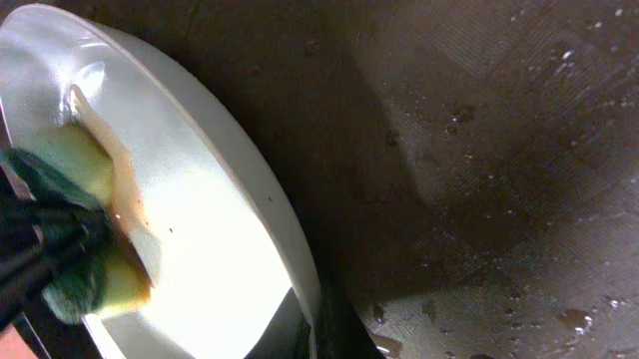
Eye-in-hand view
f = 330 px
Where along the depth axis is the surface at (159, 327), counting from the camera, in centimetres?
About 17.0 centimetres.
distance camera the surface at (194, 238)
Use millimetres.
About 134 millimetres.
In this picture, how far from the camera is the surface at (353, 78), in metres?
About 0.073 metres.
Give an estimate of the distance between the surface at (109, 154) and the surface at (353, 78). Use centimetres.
About 12.7 centimetres.
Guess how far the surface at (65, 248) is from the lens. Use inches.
About 5.8 inches.
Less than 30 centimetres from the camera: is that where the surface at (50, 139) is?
Yes.
